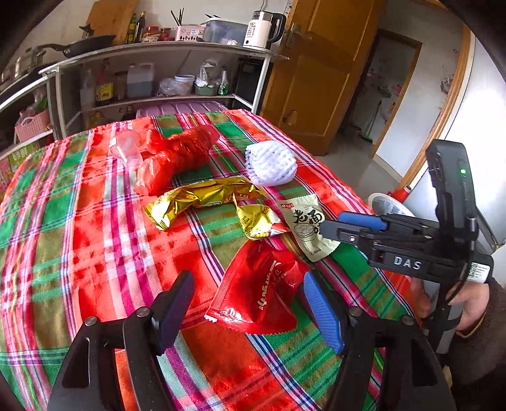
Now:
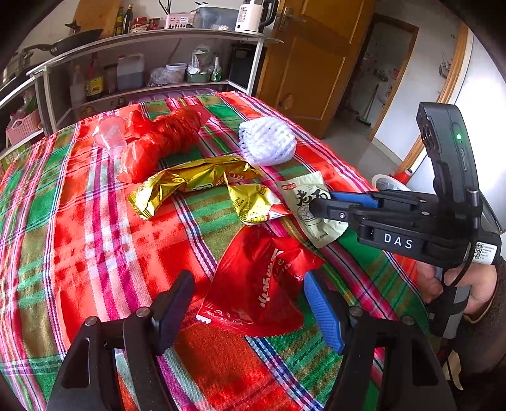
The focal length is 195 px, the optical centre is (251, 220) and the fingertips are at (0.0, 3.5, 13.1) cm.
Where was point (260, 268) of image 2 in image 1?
[260, 277]
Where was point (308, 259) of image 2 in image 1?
[301, 270]
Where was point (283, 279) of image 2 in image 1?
[279, 287]
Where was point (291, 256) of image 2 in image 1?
[286, 267]
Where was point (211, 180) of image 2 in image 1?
[220, 198]
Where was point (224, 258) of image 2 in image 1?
[230, 267]
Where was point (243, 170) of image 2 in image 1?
[248, 190]
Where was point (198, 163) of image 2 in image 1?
[210, 183]
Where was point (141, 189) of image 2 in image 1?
[158, 203]
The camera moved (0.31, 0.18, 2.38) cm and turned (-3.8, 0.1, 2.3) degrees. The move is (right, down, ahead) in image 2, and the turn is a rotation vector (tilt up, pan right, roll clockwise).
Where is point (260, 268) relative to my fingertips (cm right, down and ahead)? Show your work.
In image 1: (260, 277)
Lens distortion: small
With the camera's turn undone = (260, 277) rotated by (3.8, -0.1, -2.3) degrees = (261, 263)
Shift in y = 263 - 268 = -5 px, too small to triangulate
Estimated depth ≈ 12.1 cm
Right of the camera = (x - centre x) · depth / focal length = (260 - 251) · 12.1 / 195 = 0.6 cm
Down from the camera = (y - centre y) · depth / focal length = (268 - 220) · 12.1 / 195 = 3.0 cm
Offset = (right, down, depth) - fingertips = (0.6, 3.0, 12.1) - (0.0, 3.5, 13.1) = (0.6, -0.5, -1.0) cm
Between the fingers? yes
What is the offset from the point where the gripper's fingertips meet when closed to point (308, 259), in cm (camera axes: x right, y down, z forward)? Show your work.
In image 1: (301, 270)
Lens distortion: small
With the camera's turn undone = (301, 270) rotated by (3.8, -0.1, -2.3) degrees = (302, 254)
Shift in x = 302 - 308 = -6 px, too small to triangulate
Estimated depth ≈ 12.5 cm
Right of the camera ≈ 3.8 cm
Down from the camera ≈ 2.6 cm
Offset = (right, down, depth) - fingertips = (3.8, 2.6, 12.5) - (0.0, 3.5, 13.1) = (3.8, -0.9, -0.6) cm
Between the fingers? maybe
